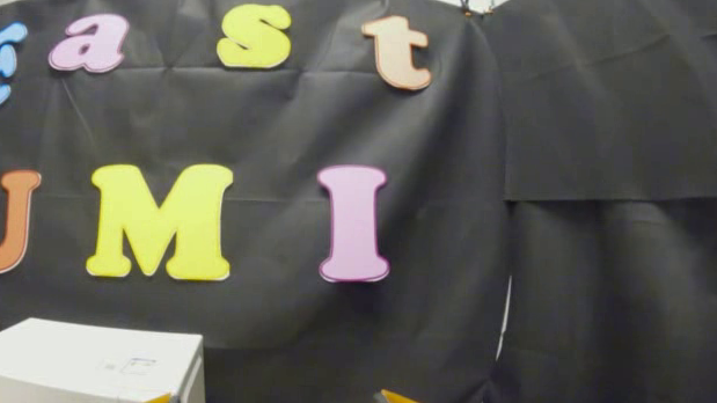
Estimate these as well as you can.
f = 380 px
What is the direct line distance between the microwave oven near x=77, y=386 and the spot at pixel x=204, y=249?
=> 489mm
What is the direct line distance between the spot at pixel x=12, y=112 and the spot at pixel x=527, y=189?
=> 1387mm
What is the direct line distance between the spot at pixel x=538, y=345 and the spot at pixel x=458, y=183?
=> 511mm
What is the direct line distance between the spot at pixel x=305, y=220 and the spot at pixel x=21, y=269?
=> 739mm
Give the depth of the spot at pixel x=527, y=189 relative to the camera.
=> 916mm
